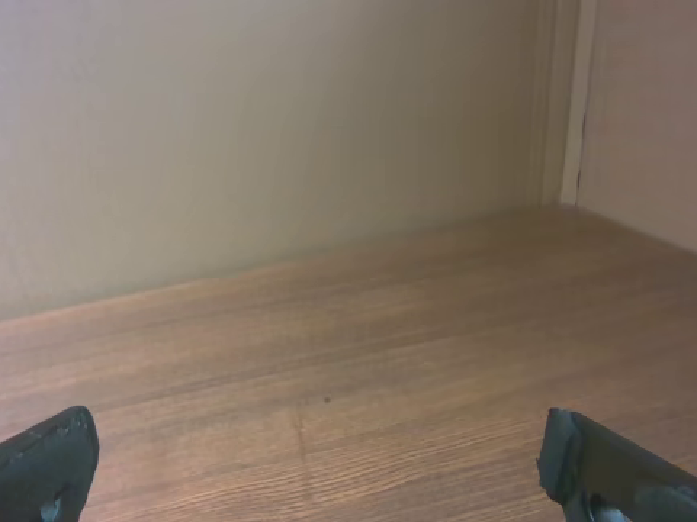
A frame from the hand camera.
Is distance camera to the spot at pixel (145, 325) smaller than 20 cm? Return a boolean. false
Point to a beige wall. (230, 131)
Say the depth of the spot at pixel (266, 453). 33.5 cm
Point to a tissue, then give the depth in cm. not visible
